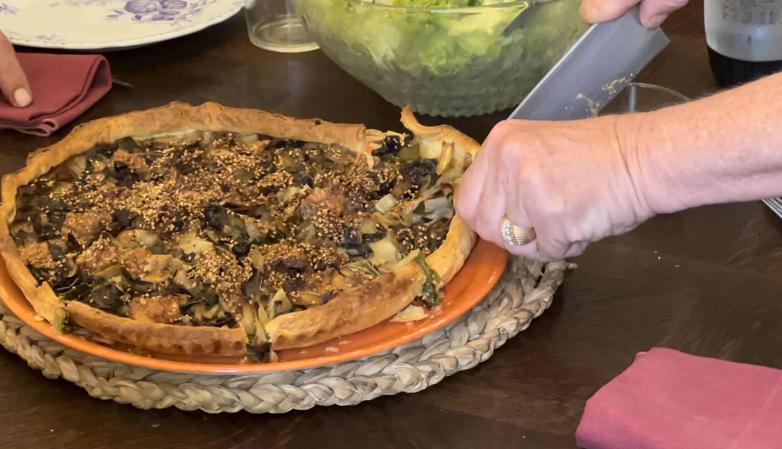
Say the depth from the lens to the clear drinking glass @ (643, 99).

approximately 36.7 in

